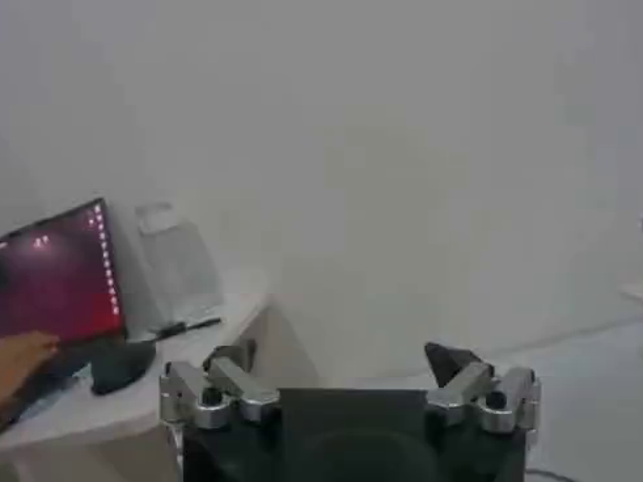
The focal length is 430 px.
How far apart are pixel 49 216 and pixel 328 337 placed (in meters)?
0.571

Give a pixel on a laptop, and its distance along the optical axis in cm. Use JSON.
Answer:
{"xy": [42, 283], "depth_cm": 81.1}

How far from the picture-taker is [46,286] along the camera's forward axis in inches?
31.78

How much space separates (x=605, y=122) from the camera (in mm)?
587

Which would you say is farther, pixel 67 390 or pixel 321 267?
pixel 321 267

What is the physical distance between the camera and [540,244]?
2.106ft

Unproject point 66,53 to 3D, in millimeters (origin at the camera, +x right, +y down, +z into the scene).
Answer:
(-433, -319, 727)

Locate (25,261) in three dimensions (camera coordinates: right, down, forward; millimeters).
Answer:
(-571, 39, 826)

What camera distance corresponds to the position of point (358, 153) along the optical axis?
66.3cm

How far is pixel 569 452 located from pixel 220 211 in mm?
584

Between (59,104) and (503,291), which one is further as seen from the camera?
(59,104)

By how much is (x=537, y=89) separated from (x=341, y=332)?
473 mm

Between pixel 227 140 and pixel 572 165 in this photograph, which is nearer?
pixel 572 165

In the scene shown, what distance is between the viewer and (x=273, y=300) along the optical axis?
749 millimetres

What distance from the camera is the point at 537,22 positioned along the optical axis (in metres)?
0.577

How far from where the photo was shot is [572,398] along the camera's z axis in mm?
535

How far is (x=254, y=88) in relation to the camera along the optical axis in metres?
0.673

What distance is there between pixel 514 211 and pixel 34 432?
0.674 metres
